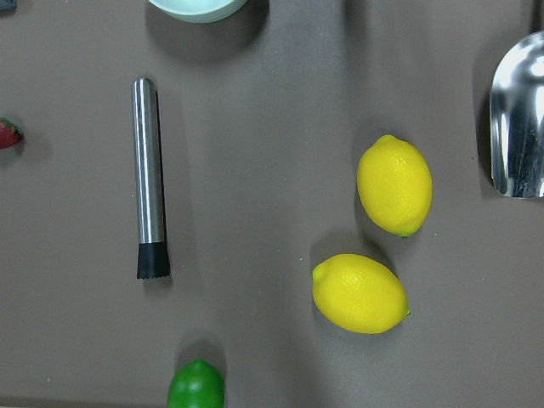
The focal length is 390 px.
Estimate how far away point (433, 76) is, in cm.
39.3
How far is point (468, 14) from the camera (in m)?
0.392
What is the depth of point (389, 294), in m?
0.336
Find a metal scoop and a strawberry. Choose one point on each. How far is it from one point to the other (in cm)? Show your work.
Metal scoop: at (516, 102), depth ≈ 36.2 cm
Strawberry: at (10, 133), depth ≈ 41.4 cm
Difference in the image plane ≈ 50.2 cm
Depth difference = 41.4 - 36.2 = 5.2 cm
Total distance = √(difference in the image plane² + depth difference²) = √(50.2² + 5.2²) = 50.5 cm
